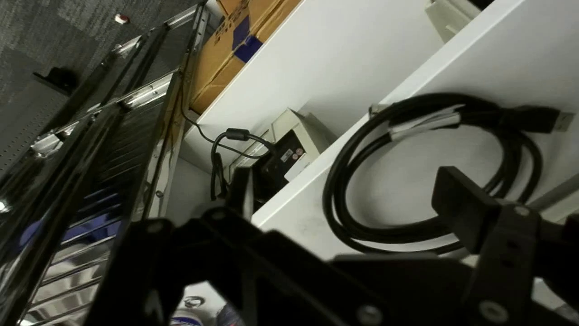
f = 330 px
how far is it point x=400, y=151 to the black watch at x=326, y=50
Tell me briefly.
I can't spot any black watch.
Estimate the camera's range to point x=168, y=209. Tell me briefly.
Looking through the camera, point x=168, y=209 is about 50.4 centimetres away.
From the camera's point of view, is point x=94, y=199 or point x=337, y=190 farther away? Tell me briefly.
Of point x=337, y=190 and point x=94, y=199, the camera is farther from point x=94, y=199.
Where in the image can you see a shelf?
x=298, y=231
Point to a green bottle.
The camera can't see the green bottle from here.
